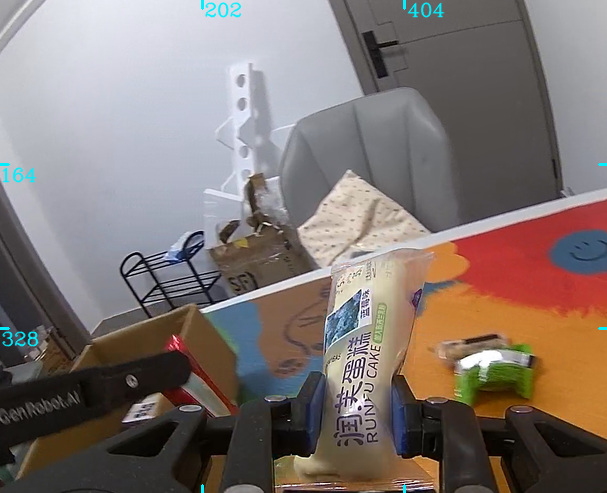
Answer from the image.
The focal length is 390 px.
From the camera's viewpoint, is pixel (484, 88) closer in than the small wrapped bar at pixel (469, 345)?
no
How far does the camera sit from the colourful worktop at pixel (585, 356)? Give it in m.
The depth at the colourful worktop at pixel (585, 356) is 0.24 meters.
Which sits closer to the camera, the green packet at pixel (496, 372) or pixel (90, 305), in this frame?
Between pixel (90, 305) and the green packet at pixel (496, 372), the nearer to the camera turns out to be the green packet at pixel (496, 372).
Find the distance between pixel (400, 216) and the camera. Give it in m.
The camera sees pixel (400, 216) at a depth of 1.00 meters.
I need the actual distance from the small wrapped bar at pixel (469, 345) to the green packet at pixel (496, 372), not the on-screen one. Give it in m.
As the crow flies, the small wrapped bar at pixel (469, 345) to the green packet at pixel (496, 372) is 0.04 meters.
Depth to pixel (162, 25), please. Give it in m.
Seen from the camera, pixel (162, 25) lies at a depth of 1.76 meters.
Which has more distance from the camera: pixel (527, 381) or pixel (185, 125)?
From the camera's viewpoint, the farther of pixel (185, 125) and pixel (527, 381) is pixel (185, 125).
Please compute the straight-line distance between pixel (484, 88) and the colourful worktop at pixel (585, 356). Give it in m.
As the crow flies, pixel (484, 88) to the colourful worktop at pixel (585, 356) is 1.76 meters.
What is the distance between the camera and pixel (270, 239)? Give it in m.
Measured from the camera, pixel (270, 239) is 1.82 meters away.
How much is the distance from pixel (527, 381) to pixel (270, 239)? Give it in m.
Measured point to point, pixel (527, 381) and pixel (270, 239) are 1.62 meters apart.
